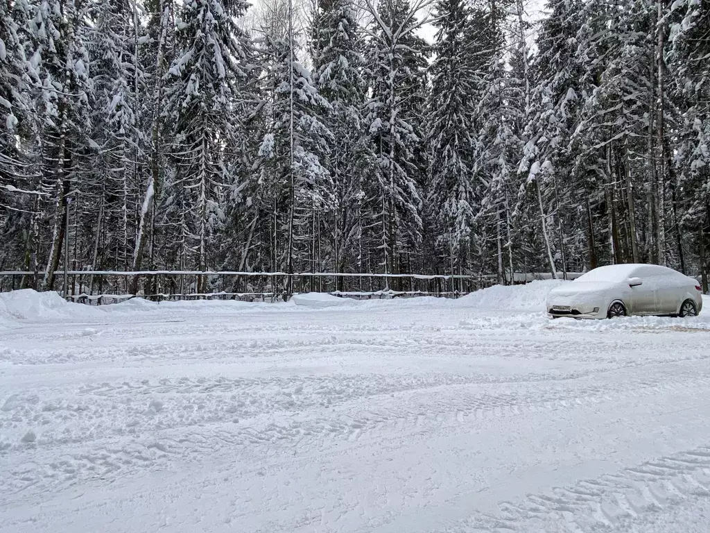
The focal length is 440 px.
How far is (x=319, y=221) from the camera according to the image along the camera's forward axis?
32.2 meters

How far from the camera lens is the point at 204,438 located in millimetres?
3258

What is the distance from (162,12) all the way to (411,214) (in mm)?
16554

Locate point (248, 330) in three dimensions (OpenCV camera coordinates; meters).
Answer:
(-2.25, 1.36, 9.23)

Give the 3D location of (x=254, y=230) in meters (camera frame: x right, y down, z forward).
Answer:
(-6.27, -2.24, 27.33)

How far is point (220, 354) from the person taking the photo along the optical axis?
253 inches

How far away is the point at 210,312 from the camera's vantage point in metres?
14.2

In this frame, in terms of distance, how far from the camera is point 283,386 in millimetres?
4566

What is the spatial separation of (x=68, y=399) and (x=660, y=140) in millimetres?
21811

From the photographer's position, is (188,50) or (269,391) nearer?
(269,391)

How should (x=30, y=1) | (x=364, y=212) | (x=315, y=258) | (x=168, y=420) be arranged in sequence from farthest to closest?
(x=315, y=258)
(x=364, y=212)
(x=30, y=1)
(x=168, y=420)

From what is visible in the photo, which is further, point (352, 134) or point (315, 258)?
point (315, 258)

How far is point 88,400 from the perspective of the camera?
4.03 metres

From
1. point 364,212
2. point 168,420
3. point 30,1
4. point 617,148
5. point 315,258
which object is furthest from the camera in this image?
point 315,258

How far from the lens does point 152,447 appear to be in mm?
3094

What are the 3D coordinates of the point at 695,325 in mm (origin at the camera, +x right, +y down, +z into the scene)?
(7692, 1325, 9875)

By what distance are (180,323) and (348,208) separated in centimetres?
1872

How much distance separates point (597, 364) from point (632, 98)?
19.6 meters

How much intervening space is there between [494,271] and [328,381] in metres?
33.4

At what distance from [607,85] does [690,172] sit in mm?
6951

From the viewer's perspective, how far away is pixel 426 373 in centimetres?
530

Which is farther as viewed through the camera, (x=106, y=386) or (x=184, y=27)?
(x=184, y=27)

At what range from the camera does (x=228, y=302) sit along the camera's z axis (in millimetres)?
16234
